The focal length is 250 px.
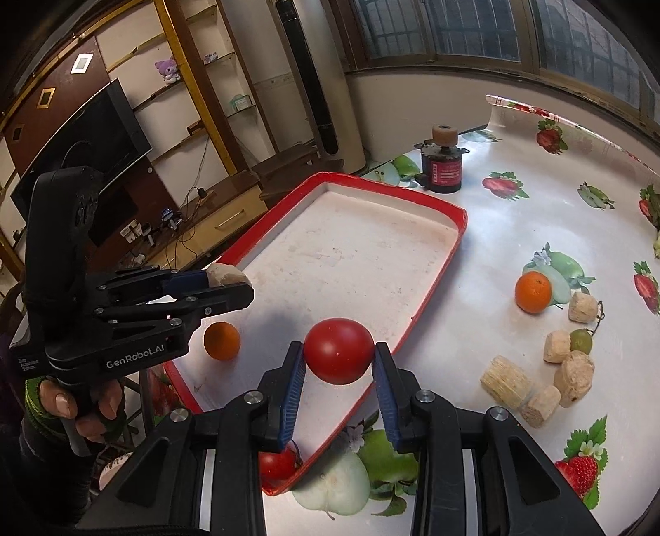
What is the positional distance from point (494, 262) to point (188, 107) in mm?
2076

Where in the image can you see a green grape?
[581, 340]

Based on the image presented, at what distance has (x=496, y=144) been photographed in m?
0.373

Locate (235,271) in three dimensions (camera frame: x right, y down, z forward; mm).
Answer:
(-76, -9, 182)

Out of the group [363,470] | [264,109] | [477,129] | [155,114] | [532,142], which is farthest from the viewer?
[264,109]

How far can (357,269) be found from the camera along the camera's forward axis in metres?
0.248

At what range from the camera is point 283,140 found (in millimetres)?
1856

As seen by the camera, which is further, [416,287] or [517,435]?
[416,287]

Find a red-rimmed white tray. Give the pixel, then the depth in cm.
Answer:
(437,256), 23.8 cm

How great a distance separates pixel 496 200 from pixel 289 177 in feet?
3.439

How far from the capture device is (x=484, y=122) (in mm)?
1003

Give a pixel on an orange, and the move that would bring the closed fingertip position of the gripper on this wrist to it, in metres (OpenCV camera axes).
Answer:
(222, 340), offset (-0.098, 0.012, 0.067)

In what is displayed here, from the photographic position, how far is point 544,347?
0.150m

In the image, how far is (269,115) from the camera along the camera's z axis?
165.4 cm

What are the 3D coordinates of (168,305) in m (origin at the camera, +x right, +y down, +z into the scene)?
(-0.094, 0.012, 0.120)

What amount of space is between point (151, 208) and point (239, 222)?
795mm

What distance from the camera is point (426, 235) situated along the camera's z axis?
257 millimetres

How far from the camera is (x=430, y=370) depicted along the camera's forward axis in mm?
176

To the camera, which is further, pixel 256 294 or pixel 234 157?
pixel 234 157

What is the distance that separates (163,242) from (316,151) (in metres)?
1.187

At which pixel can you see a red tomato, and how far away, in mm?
(339, 351), 103 mm
